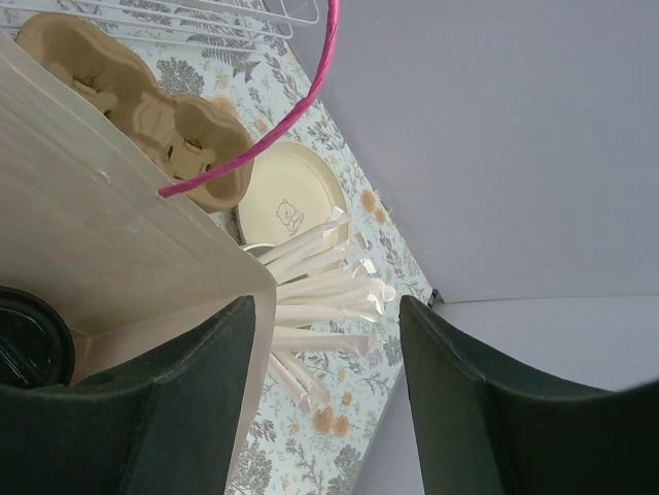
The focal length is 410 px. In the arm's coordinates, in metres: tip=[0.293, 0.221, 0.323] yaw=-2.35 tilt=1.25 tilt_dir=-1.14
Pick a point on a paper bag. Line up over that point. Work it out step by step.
Paper bag: pixel (134, 265)
Spot straight below the gripper: (151, 319)
Gap right in the picture ≈ -0.026 m
Gap up in the picture ≈ 0.026 m
Picture right, in the arm's axes = (cos(yaw), sin(yaw)) = (cos(-2.35), sin(-2.35)) = (-0.703, -0.711)
Picture up, in the arm's axes = (-sin(yaw), cos(yaw)) = (0.711, -0.703)
Move = gap right × picture right + gap up × picture up = -0.026 × (-0.703, -0.711) + 0.026 × (0.711, -0.703) = (0.037, 0.000) m
Target = tip + move = (0.293, 0.221) + (0.037, 0.000) = (0.330, 0.221) m
Distance to move = √(0.037² + 0.000²) = 0.037 m
Already lined up (within 0.02 m)? 0.037 ≥ 0.02, so no
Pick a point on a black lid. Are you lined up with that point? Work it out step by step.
Black lid: pixel (37, 356)
Spot straight below the gripper: (151, 319)
Gap right in the picture ≈ -0.050 m
Gap up in the picture ≈ -0.022 m
Picture right, in the arm's axes = (cos(yaw), sin(yaw)) = (cos(-2.35), sin(-2.35)) = (-0.703, -0.711)
Picture up, in the arm's axes = (-sin(yaw), cos(yaw)) = (0.711, -0.703)
Move = gap right × picture right + gap up × picture up = -0.050 × (-0.703, -0.711) + (-0.022) × (0.711, -0.703) = (0.020, 0.051) m
Target = tip + move = (0.293, 0.221) + (0.020, 0.051) = (0.313, 0.272) m
Distance to move = √(0.020² + 0.051²) = 0.055 m
Lined up (within 0.02 m)? 0.055 ≥ 0.02, so no
